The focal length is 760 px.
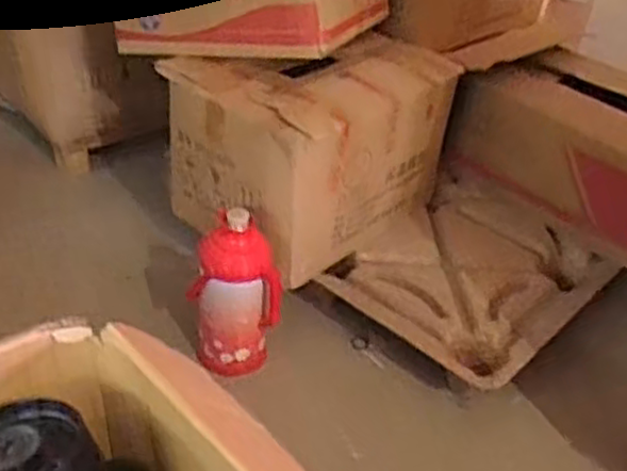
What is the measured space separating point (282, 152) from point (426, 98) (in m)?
0.410

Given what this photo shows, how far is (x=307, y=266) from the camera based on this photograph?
1.696m

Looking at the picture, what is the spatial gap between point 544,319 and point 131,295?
3.179ft

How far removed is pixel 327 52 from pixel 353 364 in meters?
0.700

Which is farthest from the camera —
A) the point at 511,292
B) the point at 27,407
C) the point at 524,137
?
the point at 524,137

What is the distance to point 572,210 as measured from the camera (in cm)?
201.3

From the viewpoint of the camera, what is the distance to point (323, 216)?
164.0 cm

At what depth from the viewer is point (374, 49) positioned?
173.0 cm

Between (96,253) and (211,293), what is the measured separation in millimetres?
422

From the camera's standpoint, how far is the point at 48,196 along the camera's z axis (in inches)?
83.40

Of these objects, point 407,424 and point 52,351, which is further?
point 407,424

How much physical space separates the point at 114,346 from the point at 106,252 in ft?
3.504

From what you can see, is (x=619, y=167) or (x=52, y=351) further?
(x=619, y=167)

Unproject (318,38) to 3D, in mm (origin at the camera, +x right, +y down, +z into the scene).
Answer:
(12, -430, 1669)

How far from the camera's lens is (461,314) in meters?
1.768

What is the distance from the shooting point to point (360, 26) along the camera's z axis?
1.717 m

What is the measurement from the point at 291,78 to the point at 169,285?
554mm

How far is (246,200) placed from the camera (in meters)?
1.637

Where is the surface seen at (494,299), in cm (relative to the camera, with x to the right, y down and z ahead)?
(42.8, 15.2, 180.9)

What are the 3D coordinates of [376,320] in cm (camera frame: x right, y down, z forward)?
(14.4, 19.4, 175.4)

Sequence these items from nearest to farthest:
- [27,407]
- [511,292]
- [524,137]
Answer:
[27,407], [511,292], [524,137]

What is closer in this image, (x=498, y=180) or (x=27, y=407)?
(x=27, y=407)

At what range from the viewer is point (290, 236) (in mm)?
1623
